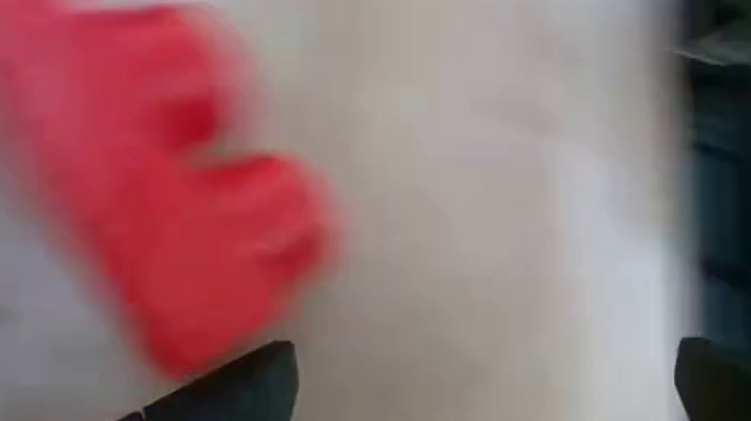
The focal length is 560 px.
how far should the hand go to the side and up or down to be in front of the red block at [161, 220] Left: 5.5 cm, up: 3.0 cm
